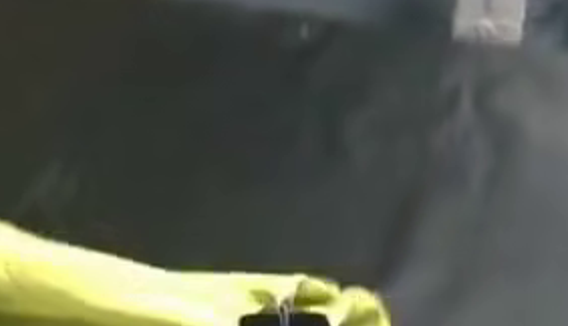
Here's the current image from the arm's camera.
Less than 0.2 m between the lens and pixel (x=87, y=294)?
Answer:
No.
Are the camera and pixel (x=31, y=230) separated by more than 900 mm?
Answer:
No.
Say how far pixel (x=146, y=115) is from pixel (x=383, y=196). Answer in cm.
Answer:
Around 17.5 cm.
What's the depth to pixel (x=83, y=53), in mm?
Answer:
Around 521 mm.
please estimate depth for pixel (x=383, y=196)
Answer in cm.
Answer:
Around 37.9 cm.
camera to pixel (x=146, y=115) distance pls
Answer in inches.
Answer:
Around 17.8 in.
